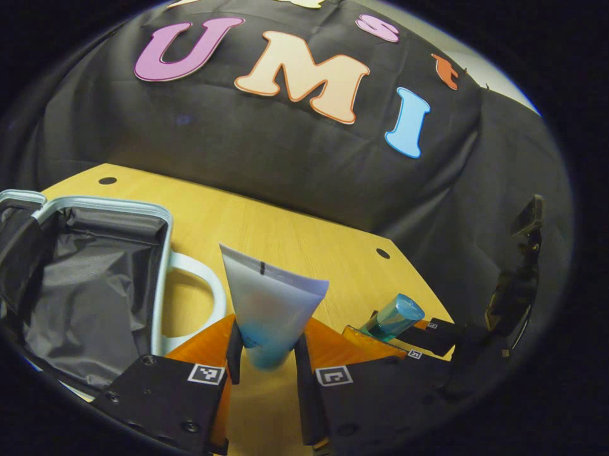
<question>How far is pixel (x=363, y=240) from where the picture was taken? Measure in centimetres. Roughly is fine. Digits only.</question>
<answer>62</answer>
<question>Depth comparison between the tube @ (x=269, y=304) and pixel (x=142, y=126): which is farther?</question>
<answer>pixel (x=142, y=126)</answer>
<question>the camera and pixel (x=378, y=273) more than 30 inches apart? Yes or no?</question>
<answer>no</answer>
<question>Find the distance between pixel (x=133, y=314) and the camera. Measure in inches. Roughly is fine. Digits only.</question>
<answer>6</answer>
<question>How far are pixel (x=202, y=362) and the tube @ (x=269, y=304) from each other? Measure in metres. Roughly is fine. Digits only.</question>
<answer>0.05</answer>
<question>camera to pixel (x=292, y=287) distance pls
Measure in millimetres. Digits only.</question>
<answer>78</answer>
